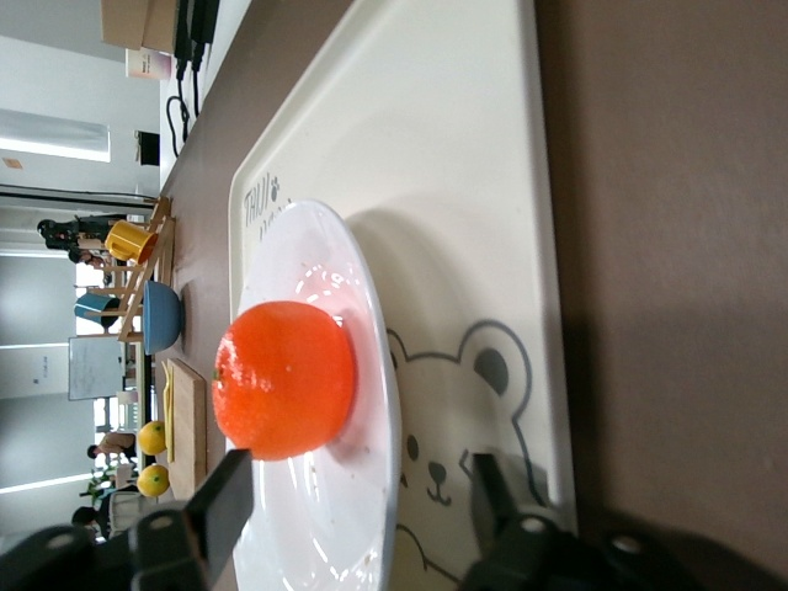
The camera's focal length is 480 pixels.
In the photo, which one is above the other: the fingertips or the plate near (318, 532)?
The fingertips.
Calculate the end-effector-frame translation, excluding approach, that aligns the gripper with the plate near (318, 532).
Left 3.1 cm and down 7.6 cm.
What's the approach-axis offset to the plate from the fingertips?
8.1 cm.
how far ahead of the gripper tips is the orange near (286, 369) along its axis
4.8 cm.
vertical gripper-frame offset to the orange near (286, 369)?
Up 2.3 cm.
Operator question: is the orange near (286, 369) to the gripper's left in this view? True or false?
True.
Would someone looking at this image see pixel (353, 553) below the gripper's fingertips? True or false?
True.
